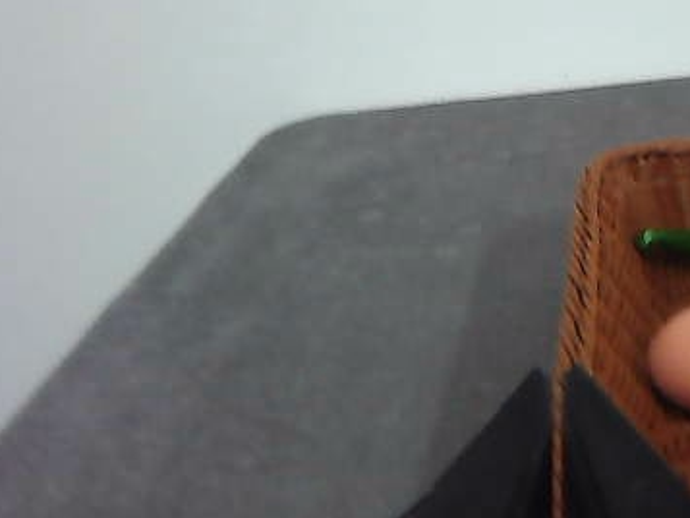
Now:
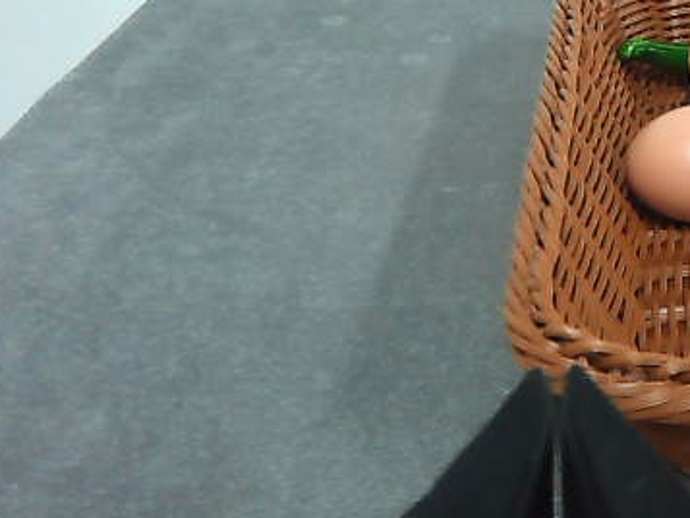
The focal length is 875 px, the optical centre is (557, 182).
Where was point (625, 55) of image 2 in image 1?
[642, 246]
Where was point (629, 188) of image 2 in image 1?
[652, 383]
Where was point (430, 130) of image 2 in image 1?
[463, 325]
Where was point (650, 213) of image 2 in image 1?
[674, 407]
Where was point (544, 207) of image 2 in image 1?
hidden
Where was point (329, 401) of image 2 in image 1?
out of view
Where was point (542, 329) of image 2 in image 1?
out of view
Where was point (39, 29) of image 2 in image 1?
[95, 229]
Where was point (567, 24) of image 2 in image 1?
[585, 226]
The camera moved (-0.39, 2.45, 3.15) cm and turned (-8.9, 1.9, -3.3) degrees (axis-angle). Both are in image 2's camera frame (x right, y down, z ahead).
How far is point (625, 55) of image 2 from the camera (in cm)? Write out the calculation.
In image 1: (642, 246)
Lens distortion: small
Without the rotation = (642, 246) rotated by (8.9, -1.9, 3.3) degrees = (613, 114)
Parallax in y = 114 - 55 = 59 px
Pixels from centre = 114 - 182 = -68 px
Depth = (focal length * move down - pixels from centre * move ahead) / parallax = (875 * 2.45 - (-68) * 3.15) / 59 = (2143.75 - (-214.2)) / 59 = 2357.95 / 59 = 40.0 cm
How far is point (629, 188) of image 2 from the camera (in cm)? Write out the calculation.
In image 1: (652, 383)
Lens distortion: small
Without the rotation = (652, 383) rotated by (8.9, -1.9, 3.3) degrees = (613, 248)
Parallax in y = 248 - 188 = 60 px
Pixels from centre = 248 - 182 = 66 px
Depth = (focal length * move down - pixels from centre * move ahead) / parallax = (875 * 2.45 - 66 * 3.15) / 60 = (2143.75 - 207.9) / 60 = 1935.85 / 60 = 32.3 cm
